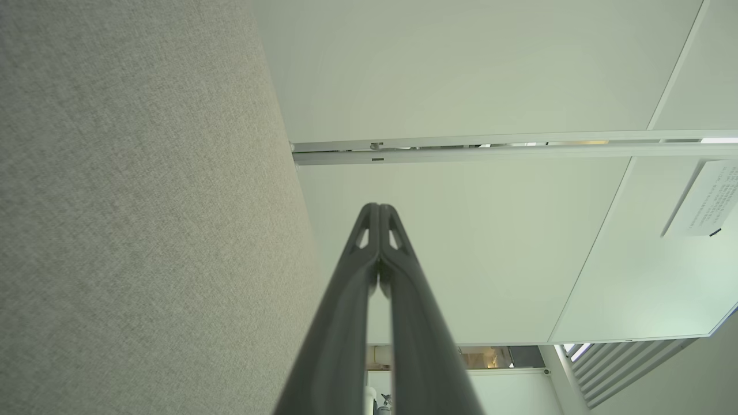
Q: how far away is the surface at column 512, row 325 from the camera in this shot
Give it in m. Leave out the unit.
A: 1.186
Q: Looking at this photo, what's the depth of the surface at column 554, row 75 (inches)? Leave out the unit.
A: 26.0
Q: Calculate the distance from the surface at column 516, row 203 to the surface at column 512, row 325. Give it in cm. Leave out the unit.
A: 64.7
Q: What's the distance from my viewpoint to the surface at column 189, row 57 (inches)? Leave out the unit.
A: 8.3
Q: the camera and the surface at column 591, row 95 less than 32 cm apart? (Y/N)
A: N.
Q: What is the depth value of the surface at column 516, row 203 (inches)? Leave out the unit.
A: 33.9
